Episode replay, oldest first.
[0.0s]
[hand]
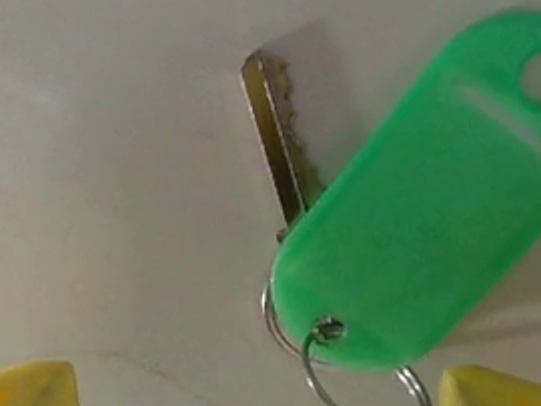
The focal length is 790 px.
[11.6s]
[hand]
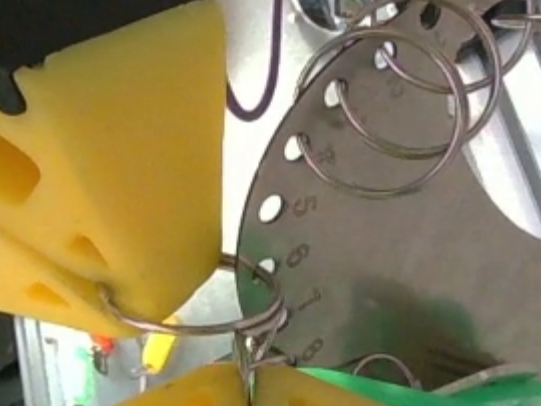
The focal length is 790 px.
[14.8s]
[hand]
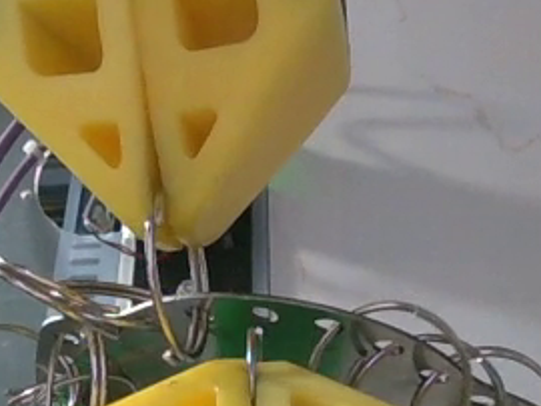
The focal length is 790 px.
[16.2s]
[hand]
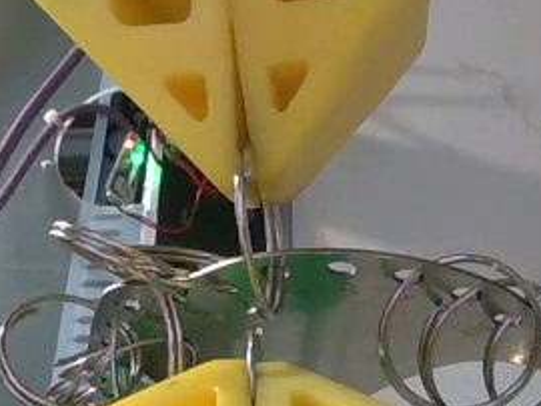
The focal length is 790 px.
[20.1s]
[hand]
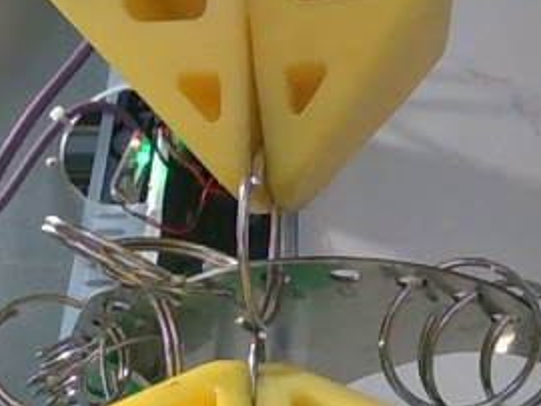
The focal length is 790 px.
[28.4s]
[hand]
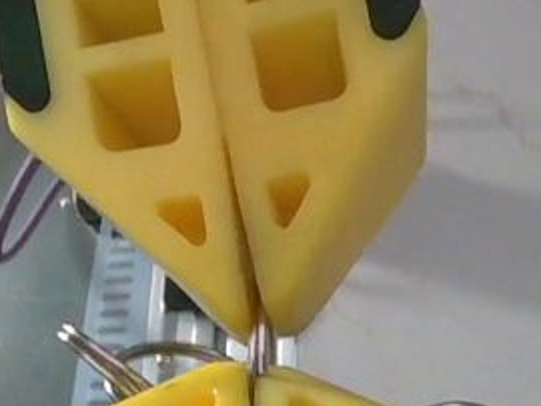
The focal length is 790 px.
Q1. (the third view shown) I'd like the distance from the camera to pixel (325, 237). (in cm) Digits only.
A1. 47.4

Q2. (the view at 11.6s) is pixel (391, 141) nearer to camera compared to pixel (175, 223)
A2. no

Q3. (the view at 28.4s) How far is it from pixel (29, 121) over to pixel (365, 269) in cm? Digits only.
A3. 39.7

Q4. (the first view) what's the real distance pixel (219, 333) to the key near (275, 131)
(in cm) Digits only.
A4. 2.9

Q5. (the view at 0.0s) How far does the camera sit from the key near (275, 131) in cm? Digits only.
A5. 9.2

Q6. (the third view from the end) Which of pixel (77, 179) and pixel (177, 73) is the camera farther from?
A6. pixel (77, 179)

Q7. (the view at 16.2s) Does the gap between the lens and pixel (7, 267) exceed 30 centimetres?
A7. yes

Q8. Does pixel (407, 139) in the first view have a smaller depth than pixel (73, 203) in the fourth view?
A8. yes

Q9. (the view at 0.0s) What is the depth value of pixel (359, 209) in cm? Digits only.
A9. 9.0

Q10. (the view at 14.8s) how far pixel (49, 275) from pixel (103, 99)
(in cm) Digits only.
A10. 39.6

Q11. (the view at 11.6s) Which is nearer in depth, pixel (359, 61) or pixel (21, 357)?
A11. pixel (359, 61)

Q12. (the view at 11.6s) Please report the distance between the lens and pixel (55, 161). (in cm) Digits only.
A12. 8.6

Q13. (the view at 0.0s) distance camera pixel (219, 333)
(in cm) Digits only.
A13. 10.5

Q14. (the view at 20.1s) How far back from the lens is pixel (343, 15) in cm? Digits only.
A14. 8.8

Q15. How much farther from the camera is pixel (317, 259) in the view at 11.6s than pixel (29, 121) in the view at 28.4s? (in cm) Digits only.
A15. 3.1

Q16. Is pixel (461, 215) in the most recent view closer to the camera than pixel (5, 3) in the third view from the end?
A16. yes

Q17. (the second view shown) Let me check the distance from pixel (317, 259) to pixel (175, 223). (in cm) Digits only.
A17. 3.0

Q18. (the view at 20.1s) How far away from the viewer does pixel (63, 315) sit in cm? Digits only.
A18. 43.9

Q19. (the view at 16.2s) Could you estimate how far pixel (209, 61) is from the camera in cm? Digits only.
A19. 9.3

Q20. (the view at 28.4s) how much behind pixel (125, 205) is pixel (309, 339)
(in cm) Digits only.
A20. 36.7

